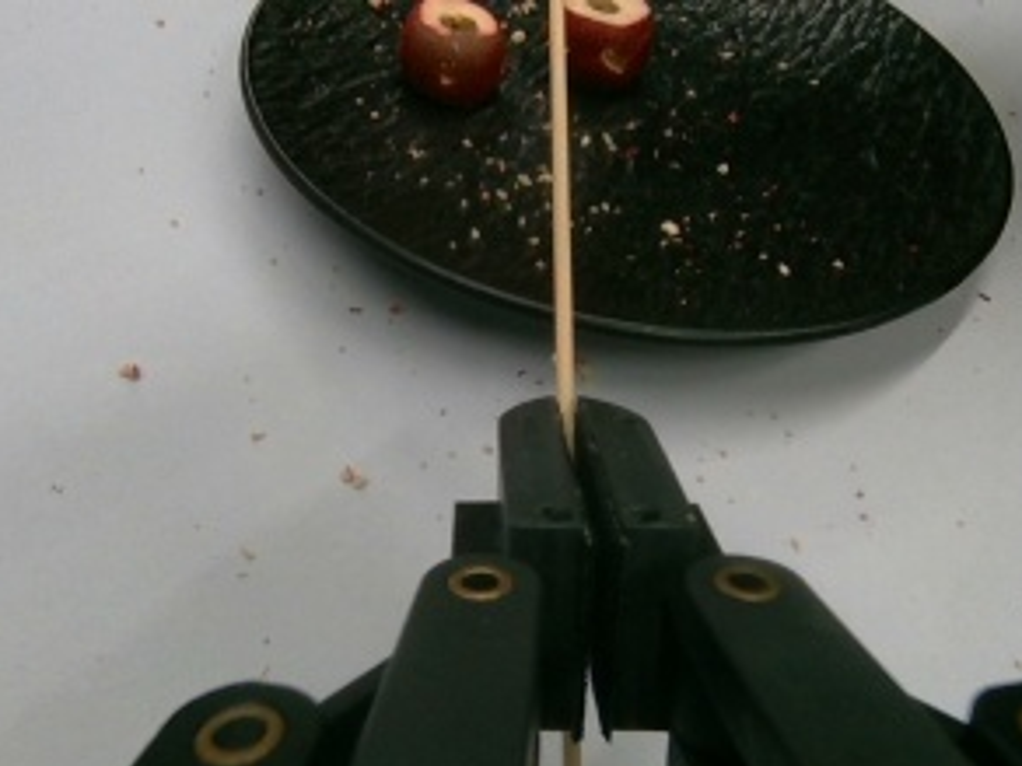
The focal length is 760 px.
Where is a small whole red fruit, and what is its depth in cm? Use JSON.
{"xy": [453, 40], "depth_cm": 20.1}
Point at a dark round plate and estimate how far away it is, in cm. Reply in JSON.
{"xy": [792, 169], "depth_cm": 21.0}
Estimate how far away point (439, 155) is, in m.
0.195
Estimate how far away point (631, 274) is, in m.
0.171
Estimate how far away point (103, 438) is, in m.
0.151
